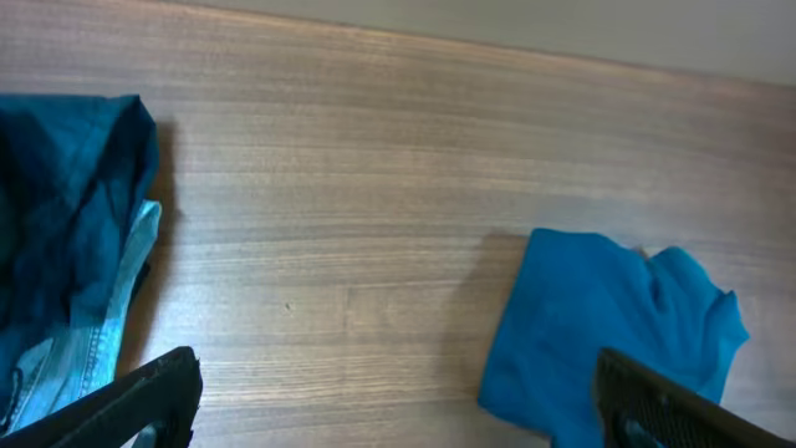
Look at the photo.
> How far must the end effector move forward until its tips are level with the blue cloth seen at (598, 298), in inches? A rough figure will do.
10 in
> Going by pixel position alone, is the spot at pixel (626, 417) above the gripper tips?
No
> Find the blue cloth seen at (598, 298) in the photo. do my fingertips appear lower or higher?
Lower
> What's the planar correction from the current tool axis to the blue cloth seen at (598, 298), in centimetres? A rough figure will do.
Right by 19 cm, down by 16 cm
